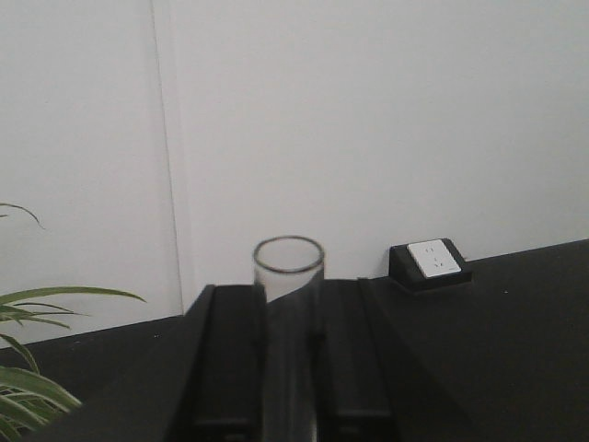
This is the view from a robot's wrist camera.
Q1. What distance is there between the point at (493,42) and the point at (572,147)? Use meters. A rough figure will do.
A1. 0.36 m

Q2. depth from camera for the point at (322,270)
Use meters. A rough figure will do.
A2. 0.11 m

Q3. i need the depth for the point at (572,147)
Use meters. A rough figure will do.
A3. 1.09 m

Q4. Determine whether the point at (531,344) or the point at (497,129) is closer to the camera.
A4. The point at (531,344)

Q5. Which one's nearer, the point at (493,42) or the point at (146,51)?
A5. The point at (146,51)

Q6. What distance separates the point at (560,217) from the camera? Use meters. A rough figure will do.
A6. 1.13 m

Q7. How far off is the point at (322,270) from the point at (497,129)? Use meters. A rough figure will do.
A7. 1.01 m

